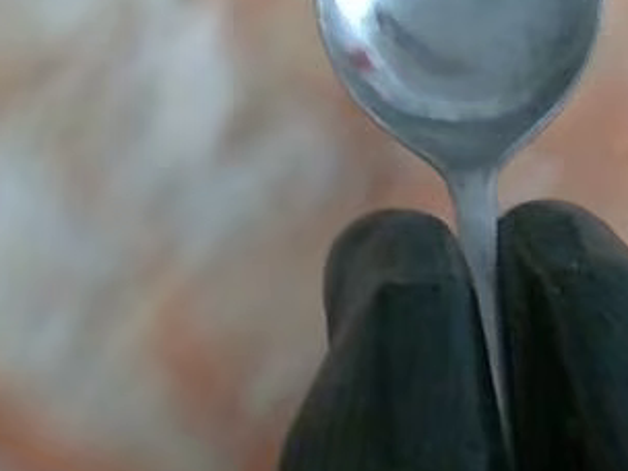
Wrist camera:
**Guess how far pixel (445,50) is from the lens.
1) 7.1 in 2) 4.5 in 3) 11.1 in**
2) 4.5 in

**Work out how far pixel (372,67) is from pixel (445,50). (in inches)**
0.4 in.

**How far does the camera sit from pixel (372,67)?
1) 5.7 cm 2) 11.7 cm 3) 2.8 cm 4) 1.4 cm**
2) 11.7 cm

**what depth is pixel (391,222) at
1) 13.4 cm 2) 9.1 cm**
2) 9.1 cm

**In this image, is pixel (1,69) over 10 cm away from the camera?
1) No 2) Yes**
2) Yes

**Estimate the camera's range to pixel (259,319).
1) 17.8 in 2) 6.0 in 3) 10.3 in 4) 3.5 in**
2) 6.0 in

